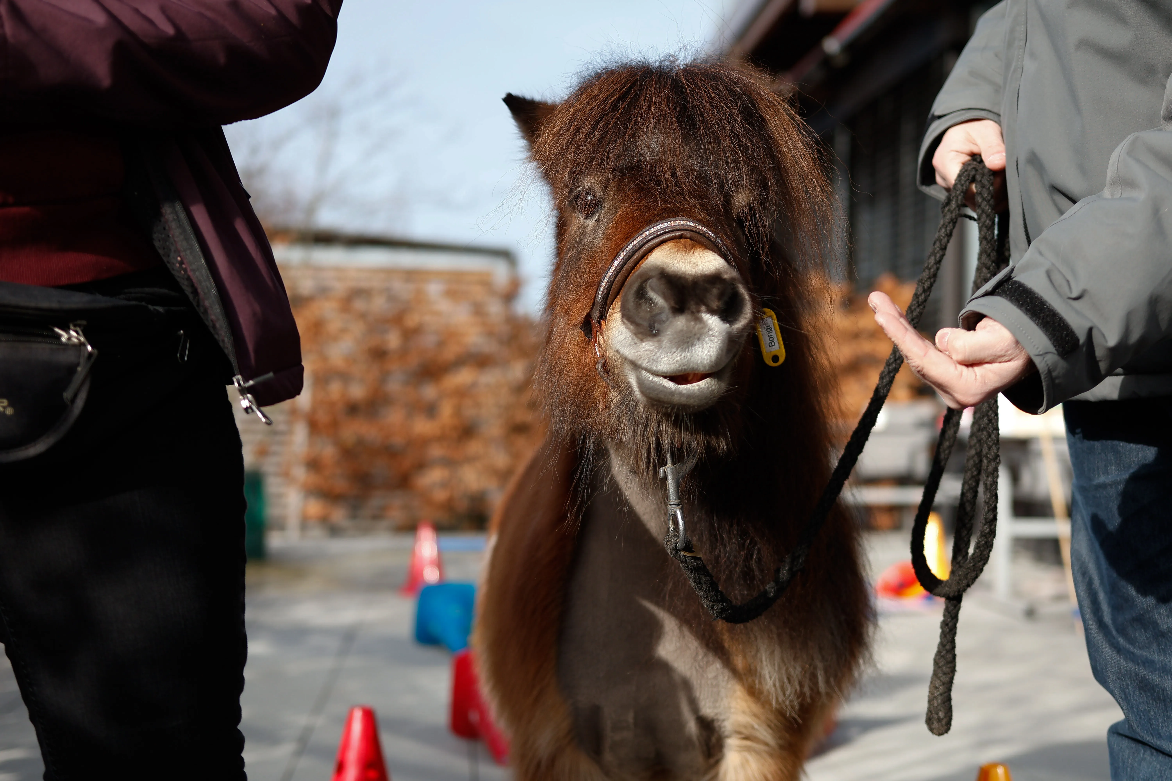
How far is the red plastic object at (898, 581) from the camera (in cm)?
616.4
